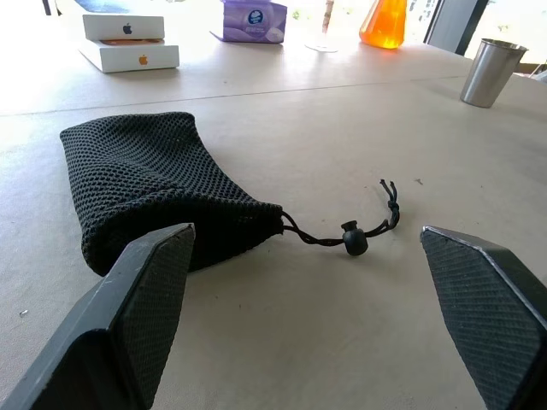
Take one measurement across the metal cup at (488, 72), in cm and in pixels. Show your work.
Physical span: about 4.9 cm
Opposite edges: (472, 65), (507, 80)
Apparent span = sqrt((507 - 472)^2 + (80 - 65)^2) = 38 px
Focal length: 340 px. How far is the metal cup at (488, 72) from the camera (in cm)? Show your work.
Depth = focal length * physical span / apparent span = 340 * 4.9 / 38 = 43.8 cm
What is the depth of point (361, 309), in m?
0.167
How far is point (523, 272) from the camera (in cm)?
7.0
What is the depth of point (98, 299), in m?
0.064
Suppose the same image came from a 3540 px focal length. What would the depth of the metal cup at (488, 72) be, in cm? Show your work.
Depth = focal length * physical span / apparent span = 3540 * 4.9 / 38 = 456.5 cm
